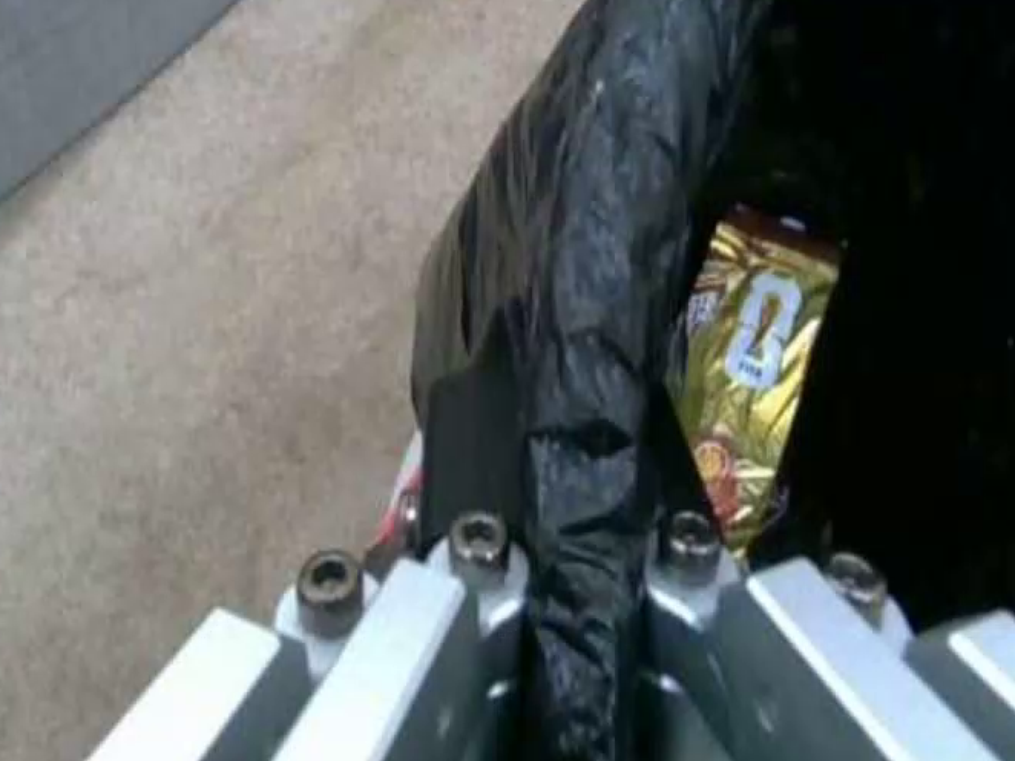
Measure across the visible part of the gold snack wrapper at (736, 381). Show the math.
Physical size: about 3.9 cm
Endpoints: (686, 367), (799, 399)
Size in the image = sqrt((799 - 686)^2 + (399 - 367)^2) = 117 px
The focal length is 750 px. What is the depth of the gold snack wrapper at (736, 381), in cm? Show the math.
Distance from the camera = focal length * physical size / size in the image = 750 * 3.9 / 117 = 25.0 cm
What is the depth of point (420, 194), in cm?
55.0
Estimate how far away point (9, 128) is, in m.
0.48
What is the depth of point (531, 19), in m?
0.65
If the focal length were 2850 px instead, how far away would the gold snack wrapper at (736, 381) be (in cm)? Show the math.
Distance from the camera = focal length * physical size / size in the image = 2850 * 3.9 / 117 = 95.0 cm
